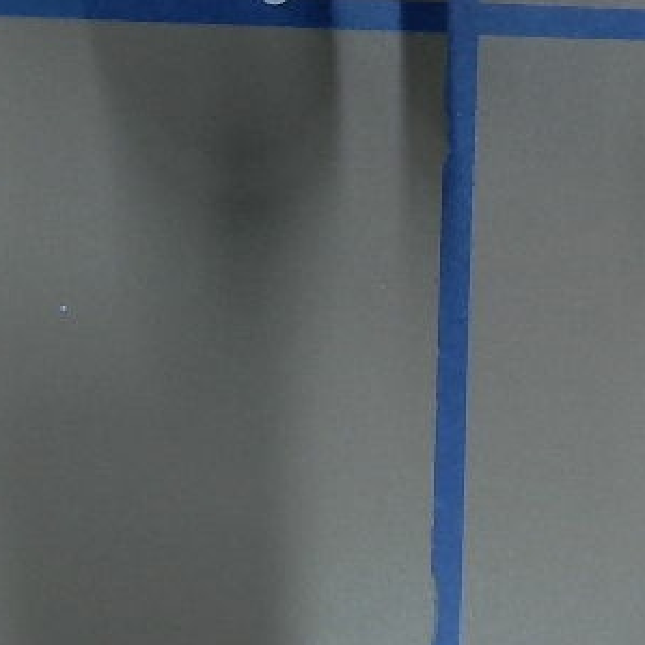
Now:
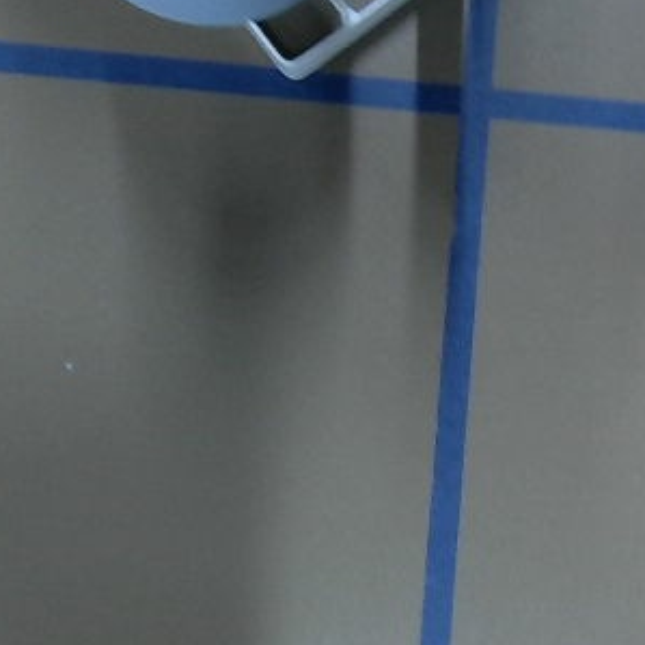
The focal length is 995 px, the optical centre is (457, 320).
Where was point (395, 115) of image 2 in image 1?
[381, 37]
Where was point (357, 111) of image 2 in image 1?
[341, 35]
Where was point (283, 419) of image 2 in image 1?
[284, 352]
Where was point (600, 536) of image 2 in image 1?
[609, 455]
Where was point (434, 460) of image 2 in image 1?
[437, 387]
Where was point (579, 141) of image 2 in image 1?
[571, 53]
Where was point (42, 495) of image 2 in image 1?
[49, 437]
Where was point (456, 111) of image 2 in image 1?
[443, 28]
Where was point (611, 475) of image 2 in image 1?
[618, 394]
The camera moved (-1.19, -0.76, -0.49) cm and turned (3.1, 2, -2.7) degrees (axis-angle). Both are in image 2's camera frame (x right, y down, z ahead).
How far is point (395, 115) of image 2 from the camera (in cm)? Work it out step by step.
In image 1: (381, 37)
Lens distortion: small
Corrected for the turn = (381, 37) rotated by (-3.1, -2, 2.7) degrees = (359, 90)
Parallax in x = 359 − 395 = -36 px
Pixels from centre = 359 − 457 = -98 px
Depth = (focal length × move right − pixels from centre × move ahead) / parallax = (995 × (-1.19) − (-98) × (-0.49)) / (-36) = (-1184.05 − 48.02) / (-36) = -1232.07 / (-36) = 34.2 cm
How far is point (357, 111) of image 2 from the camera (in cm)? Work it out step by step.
In image 1: (341, 35)
Lens distortion: small
Corrected for the turn = (341, 35) rotated by (-3.1, -2, 2.7) degrees = (320, 85)
Parallax in x = 320 − 357 = -37 px
Pixels from centre = 320 − 457 = -137 px
Depth = (focal length × move right − pixels from centre × move ahead) / parallax = (995 × (-1.19) − (-137) × (-0.49)) / (-37) = (-1184.05 − 67.13) / (-37) = -1251.18 / (-37) = 33.8 cm
